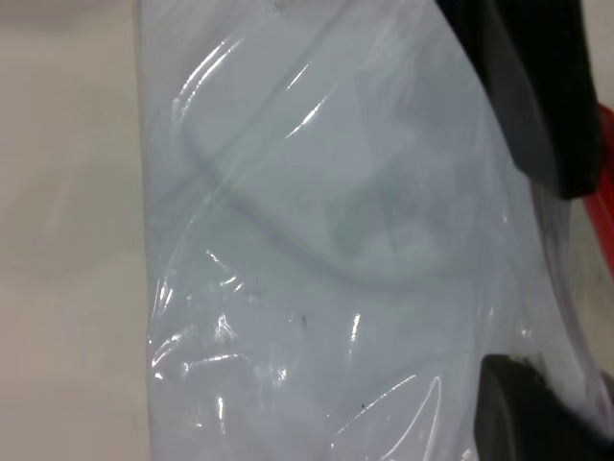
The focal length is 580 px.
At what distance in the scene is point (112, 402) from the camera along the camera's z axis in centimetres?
24.8

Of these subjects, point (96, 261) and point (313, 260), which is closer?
point (313, 260)

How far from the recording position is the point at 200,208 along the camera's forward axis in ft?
0.878

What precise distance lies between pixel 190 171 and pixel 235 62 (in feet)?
0.200

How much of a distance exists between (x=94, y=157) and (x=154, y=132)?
0.034 metres

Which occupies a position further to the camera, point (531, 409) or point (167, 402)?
point (167, 402)

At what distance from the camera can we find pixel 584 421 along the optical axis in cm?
11.4

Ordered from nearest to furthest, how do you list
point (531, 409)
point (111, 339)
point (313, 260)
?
point (531, 409)
point (313, 260)
point (111, 339)

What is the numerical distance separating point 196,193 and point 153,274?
0.137ft

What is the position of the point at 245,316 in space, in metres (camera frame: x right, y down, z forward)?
(-0.022, 0.032, 0.227)

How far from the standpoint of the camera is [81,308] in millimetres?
268

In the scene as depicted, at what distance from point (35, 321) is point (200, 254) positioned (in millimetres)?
86

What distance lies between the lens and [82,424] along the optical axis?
0.248m

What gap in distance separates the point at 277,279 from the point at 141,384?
78 millimetres

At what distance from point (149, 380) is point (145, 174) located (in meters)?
0.099

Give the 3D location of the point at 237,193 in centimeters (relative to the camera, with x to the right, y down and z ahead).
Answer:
(-2.8, -1.8, 25.3)

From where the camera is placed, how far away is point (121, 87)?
1.013ft

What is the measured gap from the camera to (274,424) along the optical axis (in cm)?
20.9

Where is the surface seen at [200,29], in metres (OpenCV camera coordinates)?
(-0.053, -0.108, 0.308)

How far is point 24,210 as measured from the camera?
0.972 feet

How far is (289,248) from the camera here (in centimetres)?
22.6

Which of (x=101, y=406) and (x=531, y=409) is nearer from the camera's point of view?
(x=531, y=409)

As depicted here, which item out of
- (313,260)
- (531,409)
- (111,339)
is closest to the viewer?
(531,409)
